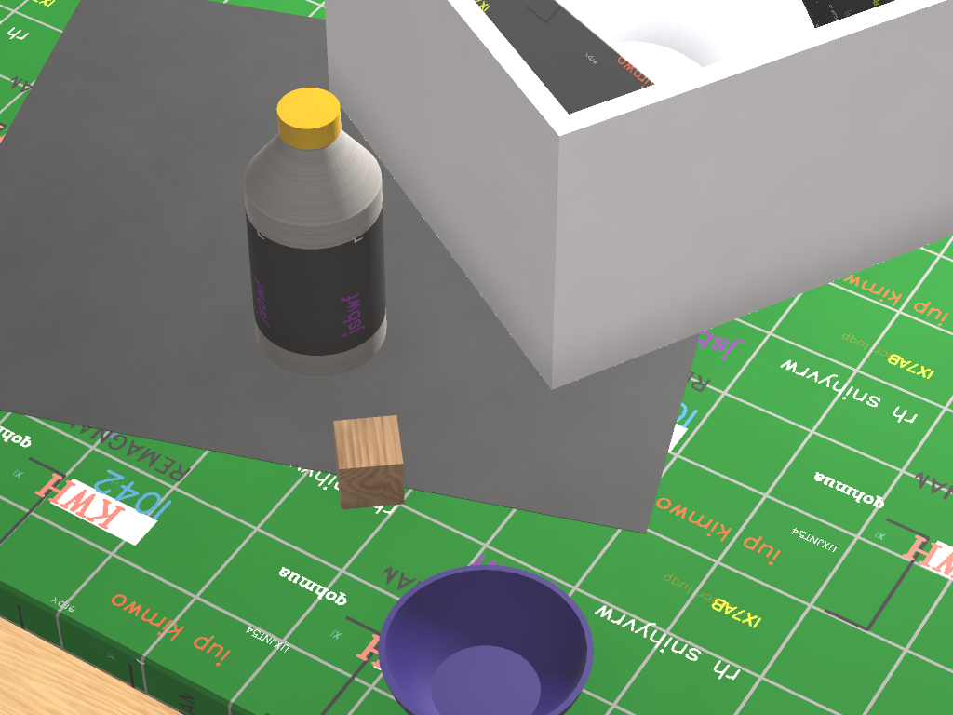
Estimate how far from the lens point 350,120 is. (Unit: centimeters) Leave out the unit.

151

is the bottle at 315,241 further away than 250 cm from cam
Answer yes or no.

No.

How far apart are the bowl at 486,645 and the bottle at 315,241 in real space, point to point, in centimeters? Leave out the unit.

21

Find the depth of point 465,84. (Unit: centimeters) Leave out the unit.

133

